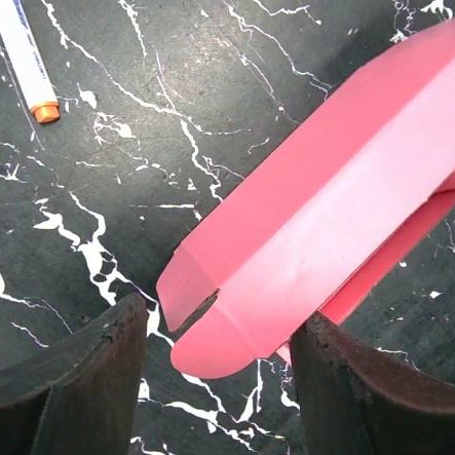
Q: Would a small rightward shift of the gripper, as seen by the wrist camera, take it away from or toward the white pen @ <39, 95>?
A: away from
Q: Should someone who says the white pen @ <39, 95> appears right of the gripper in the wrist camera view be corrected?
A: yes
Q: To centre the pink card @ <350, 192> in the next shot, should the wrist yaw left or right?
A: right
